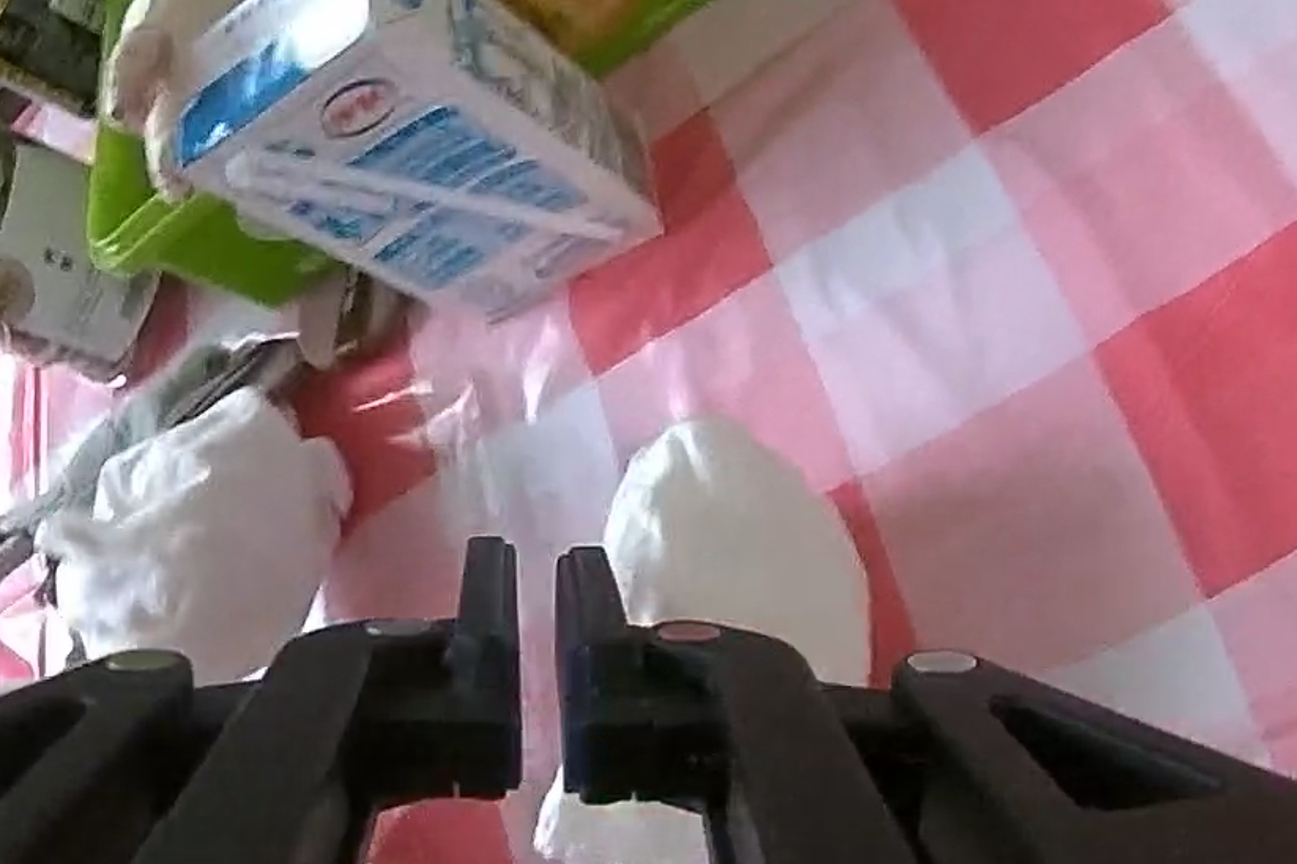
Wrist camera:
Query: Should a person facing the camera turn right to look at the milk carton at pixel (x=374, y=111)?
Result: Yes.
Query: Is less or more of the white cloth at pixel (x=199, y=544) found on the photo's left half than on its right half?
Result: More.
